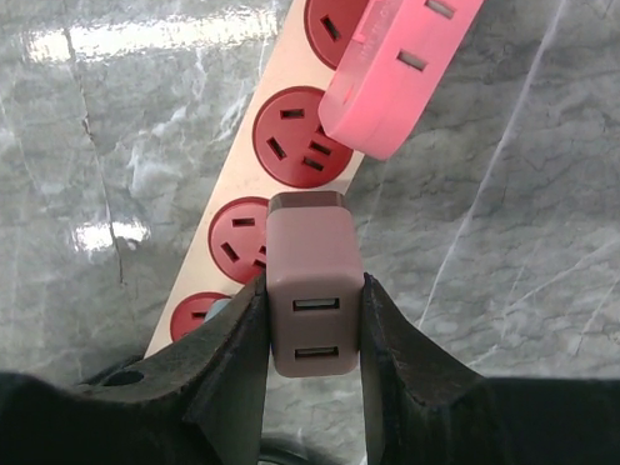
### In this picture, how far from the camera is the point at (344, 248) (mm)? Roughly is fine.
138mm

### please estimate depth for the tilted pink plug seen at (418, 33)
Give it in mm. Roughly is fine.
120mm

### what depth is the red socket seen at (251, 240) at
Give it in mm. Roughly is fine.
190mm

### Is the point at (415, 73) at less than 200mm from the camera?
Yep

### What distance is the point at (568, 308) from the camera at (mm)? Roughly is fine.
220mm

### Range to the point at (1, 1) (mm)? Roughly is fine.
200mm

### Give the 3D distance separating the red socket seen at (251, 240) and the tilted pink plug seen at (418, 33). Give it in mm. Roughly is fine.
100mm

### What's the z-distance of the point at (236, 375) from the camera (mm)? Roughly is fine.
78mm

